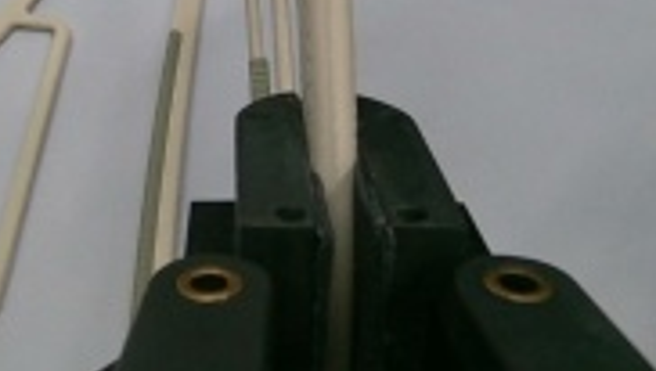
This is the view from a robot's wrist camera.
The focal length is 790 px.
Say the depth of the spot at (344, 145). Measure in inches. About 4 inches.
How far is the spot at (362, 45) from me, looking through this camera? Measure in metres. About 0.37 metres.
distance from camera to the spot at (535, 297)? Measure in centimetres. About 7 centimetres.
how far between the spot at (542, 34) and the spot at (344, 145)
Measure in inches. About 13 inches.
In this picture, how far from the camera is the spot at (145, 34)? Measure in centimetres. About 34 centimetres.
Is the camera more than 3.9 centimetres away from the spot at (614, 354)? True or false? True.
